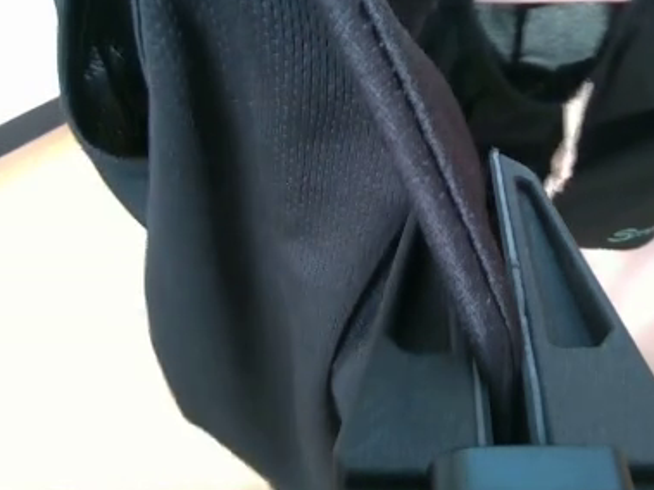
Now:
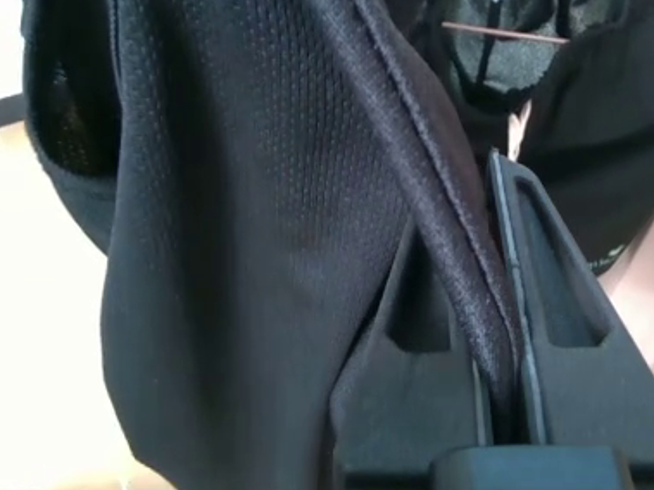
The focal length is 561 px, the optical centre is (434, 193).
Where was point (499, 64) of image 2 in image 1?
[533, 36]
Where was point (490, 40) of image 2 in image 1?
[523, 11]
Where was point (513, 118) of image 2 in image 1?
[564, 96]
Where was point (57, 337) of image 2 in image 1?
[81, 382]
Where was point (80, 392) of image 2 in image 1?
[116, 435]
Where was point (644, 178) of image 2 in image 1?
out of view
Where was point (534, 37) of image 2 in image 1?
out of view
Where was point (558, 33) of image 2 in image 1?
out of view
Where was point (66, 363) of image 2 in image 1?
[96, 407]
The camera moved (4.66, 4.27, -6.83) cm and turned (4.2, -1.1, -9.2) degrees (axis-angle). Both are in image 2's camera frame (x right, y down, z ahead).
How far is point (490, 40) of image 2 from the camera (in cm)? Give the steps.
Same point in image 1: (523, 11)
Lens distortion: small
With the camera's turn undone = (523, 11) rotated by (-4.2, 1.1, 9.2) degrees = (556, 72)
Disparity in x = 556 - 490 = 66 px
Pixels from centre = 556 - 434 = 122 px
Depth = (focal length * move right - pixels from centre * move ahead) / disparity = (561 * 4.66 - 122 * (-6.83)) / 66 = (2614.26 - (-833.26)) / 66 = 3447.52 / 66 = 52.2 cm
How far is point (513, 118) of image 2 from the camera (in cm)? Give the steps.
Same point in image 1: (564, 96)
Lens distortion: small
With the camera's turn undone = (564, 96) rotated by (-4.2, 1.1, 9.2) degrees = (585, 160)
Disparity in x = 585 - 513 = 72 px
Pixels from centre = 585 - 434 = 151 px
Depth = (focal length * move right - pixels from centre * move ahead) / disparity = (561 * 4.66 - 151 * (-6.83)) / 72 = (2614.26 - (-1031.33)) / 72 = 3645.59 / 72 = 50.6 cm
